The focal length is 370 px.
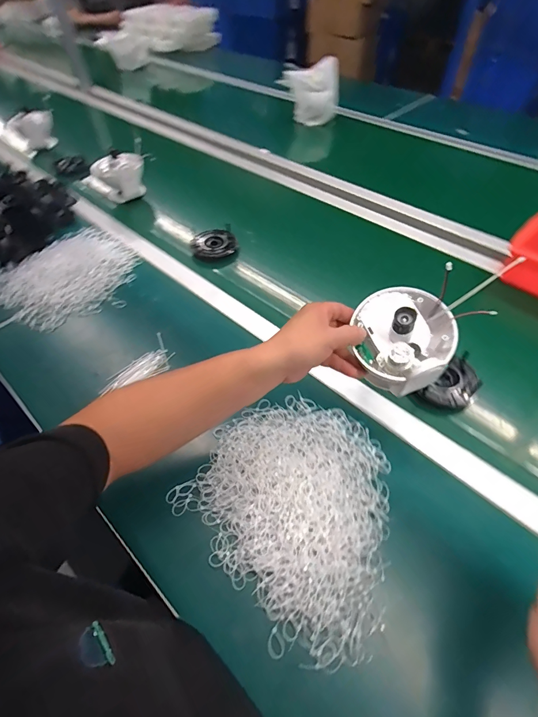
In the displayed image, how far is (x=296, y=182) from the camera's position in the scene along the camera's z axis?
1087 mm

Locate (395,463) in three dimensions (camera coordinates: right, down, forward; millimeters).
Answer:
(169, 140, 490)

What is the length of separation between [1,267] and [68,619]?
76.7 cm

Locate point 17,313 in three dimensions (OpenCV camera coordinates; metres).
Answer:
(-0.469, -0.083, 0.684)

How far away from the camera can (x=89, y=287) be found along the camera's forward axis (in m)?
0.720

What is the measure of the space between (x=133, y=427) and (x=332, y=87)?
1.272 meters

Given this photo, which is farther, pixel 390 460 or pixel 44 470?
pixel 390 460

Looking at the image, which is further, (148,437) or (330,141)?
(330,141)

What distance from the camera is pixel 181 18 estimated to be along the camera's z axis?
1598 mm

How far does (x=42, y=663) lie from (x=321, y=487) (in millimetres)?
305

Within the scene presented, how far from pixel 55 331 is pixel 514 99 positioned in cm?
250.6

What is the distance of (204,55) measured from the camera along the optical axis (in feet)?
6.005

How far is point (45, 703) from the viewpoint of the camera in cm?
18.7

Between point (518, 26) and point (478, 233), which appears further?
point (518, 26)

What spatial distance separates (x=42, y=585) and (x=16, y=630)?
32 mm

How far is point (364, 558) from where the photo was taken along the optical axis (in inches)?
16.33

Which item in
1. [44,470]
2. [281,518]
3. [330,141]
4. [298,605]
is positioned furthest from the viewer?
[330,141]

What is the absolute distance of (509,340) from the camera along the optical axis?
2.887 feet

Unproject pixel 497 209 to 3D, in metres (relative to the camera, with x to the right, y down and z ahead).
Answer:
(0.739, -0.482, 1.186)

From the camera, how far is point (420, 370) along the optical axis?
385 mm

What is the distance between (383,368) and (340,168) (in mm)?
1165

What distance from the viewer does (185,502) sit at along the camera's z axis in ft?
1.533

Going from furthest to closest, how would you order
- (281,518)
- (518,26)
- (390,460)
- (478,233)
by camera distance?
(518,26), (478,233), (390,460), (281,518)
